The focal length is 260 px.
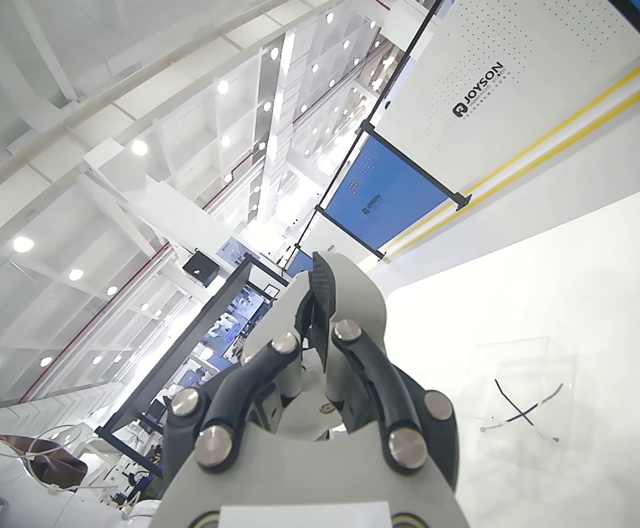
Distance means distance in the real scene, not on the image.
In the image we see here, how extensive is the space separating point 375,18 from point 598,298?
5.45 meters

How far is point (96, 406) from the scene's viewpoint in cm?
430.7

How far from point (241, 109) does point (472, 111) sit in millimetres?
3379

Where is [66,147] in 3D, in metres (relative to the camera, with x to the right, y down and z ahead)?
(-2.200, -0.993, 2.098)

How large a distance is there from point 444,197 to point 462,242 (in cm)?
58.3

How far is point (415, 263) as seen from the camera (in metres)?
2.30

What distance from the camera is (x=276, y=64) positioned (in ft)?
12.43

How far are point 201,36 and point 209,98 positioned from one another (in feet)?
2.16

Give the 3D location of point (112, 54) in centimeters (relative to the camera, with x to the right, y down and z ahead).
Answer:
(-200.4, -200.1, 227.3)

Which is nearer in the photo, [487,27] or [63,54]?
[487,27]

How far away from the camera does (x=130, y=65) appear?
8.147 feet

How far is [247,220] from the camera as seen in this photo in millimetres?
5278

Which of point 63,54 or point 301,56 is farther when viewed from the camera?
point 301,56

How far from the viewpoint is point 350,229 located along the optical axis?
3.24 meters

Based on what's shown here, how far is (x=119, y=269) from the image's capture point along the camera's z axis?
380.8 centimetres

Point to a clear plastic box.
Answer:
(525, 361)

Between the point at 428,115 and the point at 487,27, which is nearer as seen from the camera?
the point at 487,27

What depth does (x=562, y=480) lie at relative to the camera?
0.21 meters
